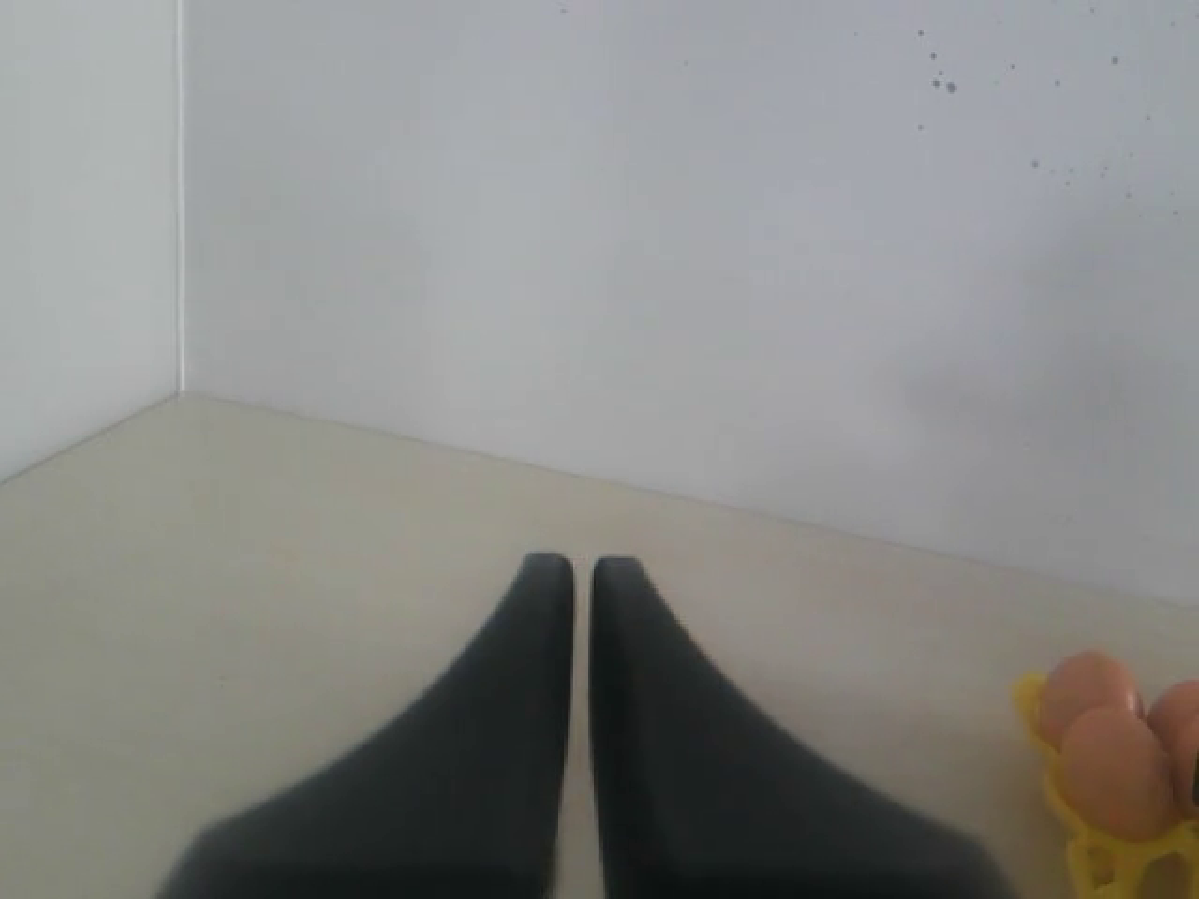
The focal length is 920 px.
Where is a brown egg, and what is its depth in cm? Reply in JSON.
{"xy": [1117, 785], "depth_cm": 35.9}
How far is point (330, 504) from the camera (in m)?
0.63
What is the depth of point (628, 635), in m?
0.09
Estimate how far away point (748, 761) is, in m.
0.07
